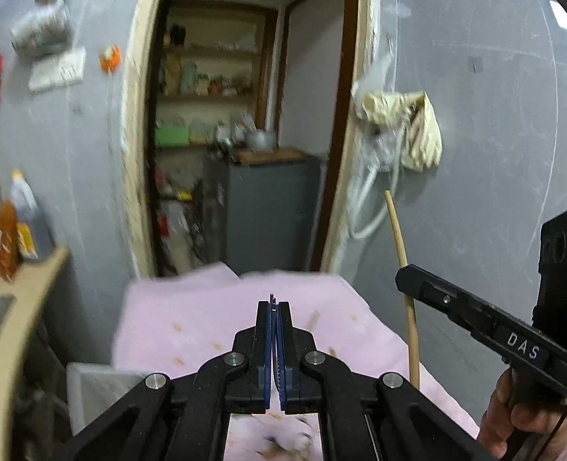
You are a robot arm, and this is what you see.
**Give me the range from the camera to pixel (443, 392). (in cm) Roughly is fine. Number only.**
29

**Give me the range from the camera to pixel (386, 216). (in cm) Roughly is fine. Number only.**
87

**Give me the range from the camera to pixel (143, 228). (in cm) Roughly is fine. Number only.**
66

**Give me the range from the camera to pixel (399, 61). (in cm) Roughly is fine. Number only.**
69

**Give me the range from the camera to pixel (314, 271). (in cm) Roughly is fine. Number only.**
112

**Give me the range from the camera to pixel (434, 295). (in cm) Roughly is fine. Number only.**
14

